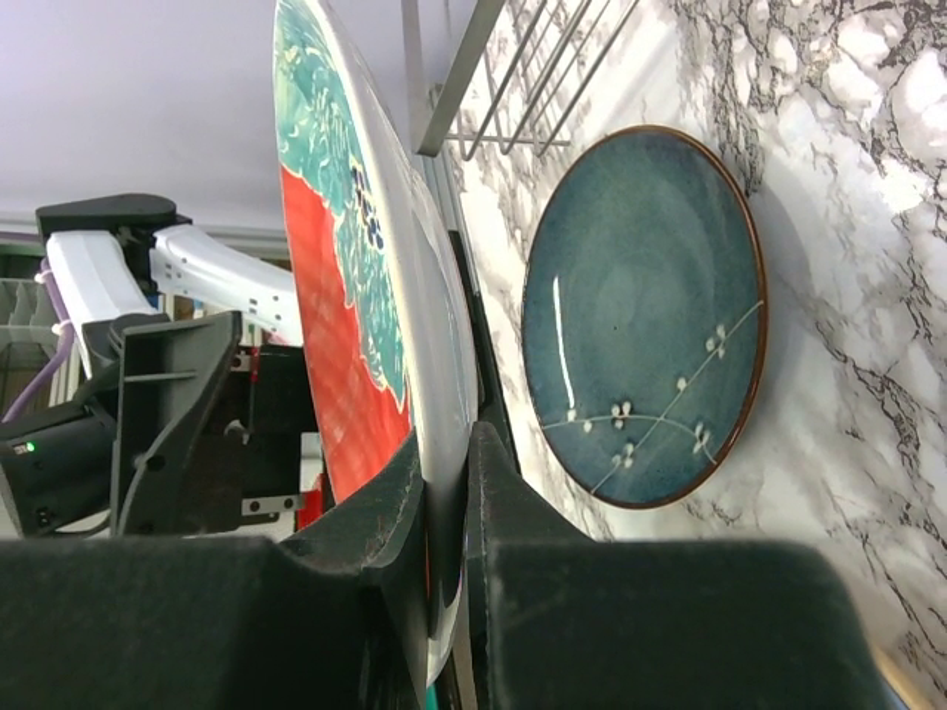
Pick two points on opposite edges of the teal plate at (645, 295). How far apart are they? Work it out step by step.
Real size ≈ 20.2 cm
Opposite edges: (645, 126), (645, 508)
Size in the image = 508 − 126 = 382 px
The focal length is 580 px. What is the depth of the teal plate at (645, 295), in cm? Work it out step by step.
Distance from the camera = focal length × real size / size in the image = 580 × 20.2 / 382 = 30.7 cm
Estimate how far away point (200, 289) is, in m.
0.568
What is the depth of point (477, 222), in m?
0.578
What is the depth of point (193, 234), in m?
0.581
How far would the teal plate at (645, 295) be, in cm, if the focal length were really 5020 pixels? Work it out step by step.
Distance from the camera = focal length × real size / size in the image = 5020 × 20.2 / 382 = 265.5 cm
